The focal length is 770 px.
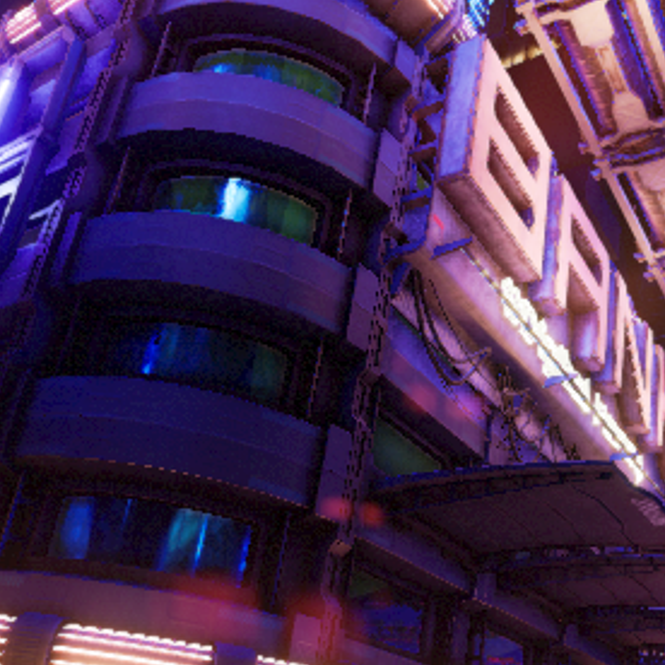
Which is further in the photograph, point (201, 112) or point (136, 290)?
point (201, 112)

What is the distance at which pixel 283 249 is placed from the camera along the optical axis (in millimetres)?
13037

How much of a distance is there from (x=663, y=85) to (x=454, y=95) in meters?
6.93

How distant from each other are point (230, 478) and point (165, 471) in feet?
2.97

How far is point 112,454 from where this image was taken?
11038 millimetres

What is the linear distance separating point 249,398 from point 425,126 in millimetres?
7803

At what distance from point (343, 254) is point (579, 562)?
25.5ft

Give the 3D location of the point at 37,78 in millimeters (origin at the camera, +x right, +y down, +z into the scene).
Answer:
(-6347, -5324, 18662)

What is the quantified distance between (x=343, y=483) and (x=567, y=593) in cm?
842

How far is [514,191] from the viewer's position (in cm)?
1610

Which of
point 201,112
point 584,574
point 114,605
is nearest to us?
point 114,605

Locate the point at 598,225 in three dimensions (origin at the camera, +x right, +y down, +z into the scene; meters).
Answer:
(10.74, -4.10, 31.27)

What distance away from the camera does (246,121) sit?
14034 mm

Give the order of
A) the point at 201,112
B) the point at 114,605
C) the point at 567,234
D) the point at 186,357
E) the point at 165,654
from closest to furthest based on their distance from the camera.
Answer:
the point at 165,654, the point at 114,605, the point at 186,357, the point at 201,112, the point at 567,234

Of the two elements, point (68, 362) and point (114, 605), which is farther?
point (68, 362)

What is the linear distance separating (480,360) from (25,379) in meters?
8.57

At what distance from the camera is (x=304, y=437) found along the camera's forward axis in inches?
468

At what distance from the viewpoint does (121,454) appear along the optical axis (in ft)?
36.2

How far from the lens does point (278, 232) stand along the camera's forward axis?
14.0 metres

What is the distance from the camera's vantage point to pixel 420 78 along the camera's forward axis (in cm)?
1645

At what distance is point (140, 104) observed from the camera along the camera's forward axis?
582 inches

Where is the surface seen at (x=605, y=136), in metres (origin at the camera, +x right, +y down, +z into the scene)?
(7.05, -4.86, 20.34)

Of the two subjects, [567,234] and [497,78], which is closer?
[497,78]
